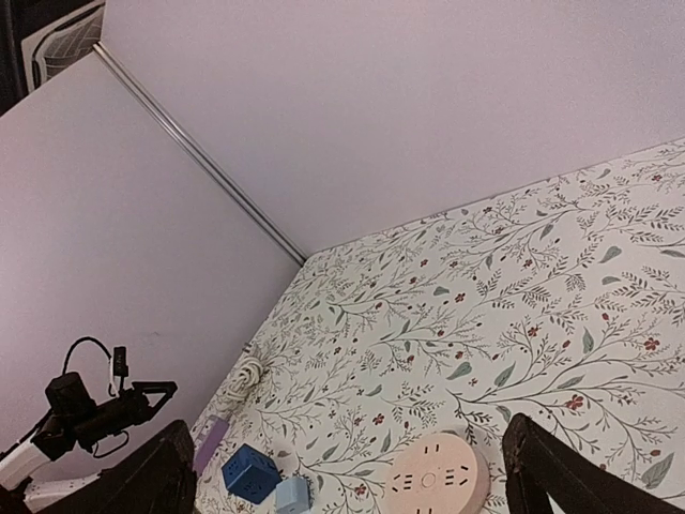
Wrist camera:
Going by the image alone, is the cube @ (250, 473) on the right or the left of the round pink power strip @ (439, 475)?
(1) right (2) left
=> 2
Horizontal direction for moving the round pink power strip @ (439, 475) to the pale blue block @ (293, 489)? (left/right)
(1) right (2) left
=> 2
Would the gripper's fingertips pass the cube @ (250, 473) on a forward move of 10 cm?
(1) Yes (2) No
=> 2
compared to the round pink power strip @ (439, 475), is the cube @ (250, 473) closer to or farther from the camera?
(1) closer (2) farther
=> 2
